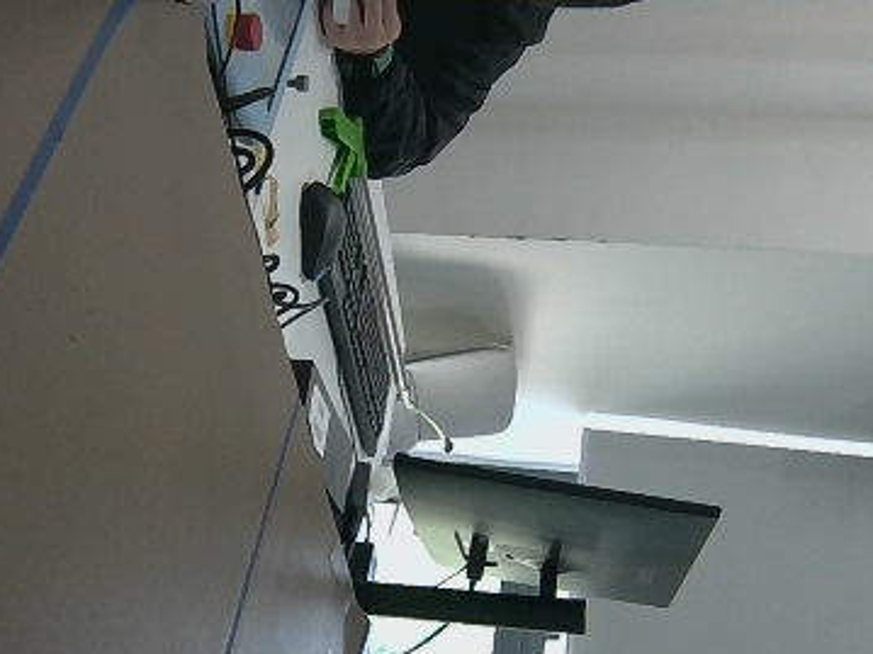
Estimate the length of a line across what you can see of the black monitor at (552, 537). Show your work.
Physical size ≈ 30.8 cm
Edges: (410, 513), (690, 561)
Apparent size = √((690 − 410)² + (561 − 513)²) = 284 px
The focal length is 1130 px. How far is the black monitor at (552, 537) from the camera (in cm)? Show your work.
Depth = focal length × physical size ÷ apparent size = 1130 × 30.8 ÷ 284 = 122.5 cm
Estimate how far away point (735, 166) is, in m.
2.461
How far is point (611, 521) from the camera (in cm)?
113.7
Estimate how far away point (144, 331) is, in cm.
57.8
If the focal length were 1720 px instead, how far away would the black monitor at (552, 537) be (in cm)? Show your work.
Depth = focal length × physical size ÷ apparent size = 1720 × 30.8 ÷ 284 = 186.5 cm
